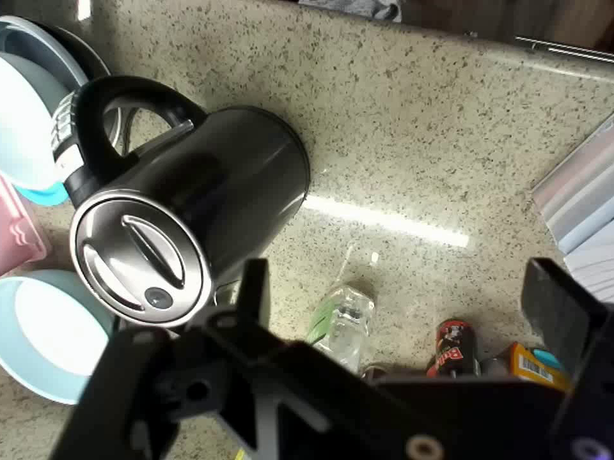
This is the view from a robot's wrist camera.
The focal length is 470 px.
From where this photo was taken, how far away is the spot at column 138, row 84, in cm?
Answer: About 45.5 cm from the camera.
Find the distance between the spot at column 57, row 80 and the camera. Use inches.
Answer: I'd say 20.2 in.
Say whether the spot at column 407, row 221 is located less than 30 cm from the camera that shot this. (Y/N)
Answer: N
